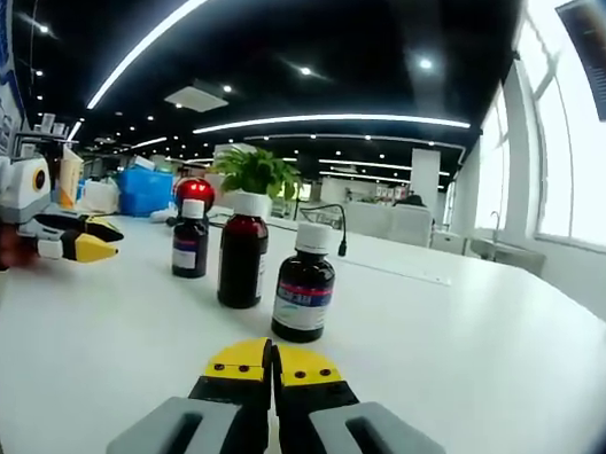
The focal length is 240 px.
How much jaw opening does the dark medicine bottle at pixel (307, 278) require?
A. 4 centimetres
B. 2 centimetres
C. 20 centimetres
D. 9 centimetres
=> A. 4 centimetres
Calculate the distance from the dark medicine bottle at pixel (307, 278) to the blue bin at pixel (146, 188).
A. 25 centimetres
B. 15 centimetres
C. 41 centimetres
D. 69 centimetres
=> D. 69 centimetres
